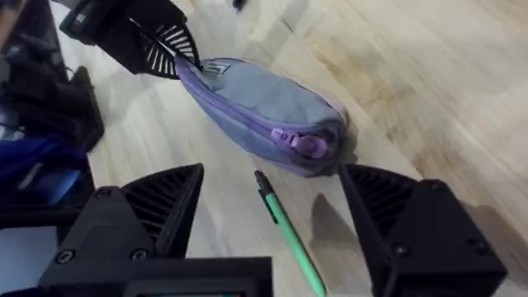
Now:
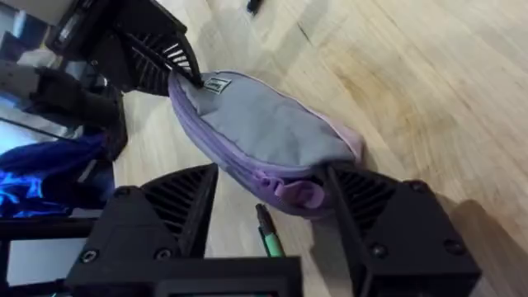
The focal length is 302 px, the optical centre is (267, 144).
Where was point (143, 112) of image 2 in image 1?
[122, 102]
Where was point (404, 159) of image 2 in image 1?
[378, 121]
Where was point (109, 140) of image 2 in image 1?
[82, 132]
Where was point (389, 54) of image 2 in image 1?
[362, 42]
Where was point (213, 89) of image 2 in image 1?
[213, 72]
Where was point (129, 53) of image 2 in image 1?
[137, 38]
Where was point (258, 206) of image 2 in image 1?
[257, 172]
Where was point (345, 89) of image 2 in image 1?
[327, 71]
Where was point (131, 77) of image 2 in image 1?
[139, 60]
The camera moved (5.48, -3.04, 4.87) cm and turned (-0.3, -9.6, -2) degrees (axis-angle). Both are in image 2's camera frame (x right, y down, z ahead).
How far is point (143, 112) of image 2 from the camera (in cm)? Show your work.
Same point in image 1: (122, 102)
Lens distortion: small
Corrected for the turn = (122, 102) rotated by (0.3, 9.6, 2) degrees = (181, 99)
Shift in x = 181 - 143 = 38 px
Pixels from centre = 181 - 267 = -86 px
Depth = (focal length * move right - pixels from centre * move ahead) / shift = (302 * 5.48 - (-86) * 4.87) / 38 = (1654.96 - (-418.82)) / 38 = 2073.78 / 38 = 54.6 cm
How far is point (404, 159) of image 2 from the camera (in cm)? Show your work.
Same point in image 1: (378, 121)
Lens distortion: small
Corrected for the turn = (378, 121) rotated by (0.3, 9.6, 2) degrees = (441, 123)
Shift in x = 441 - 404 = 37 px
Pixels from centre = 441 - 267 = 174 px
Depth = (focal length * move right - pixels from centre * move ahead) / shift = (302 * 5.48 - 174 * 4.87) / 37 = (1654.96 - 847.38) / 37 = 807.58 / 37 = 21.8 cm
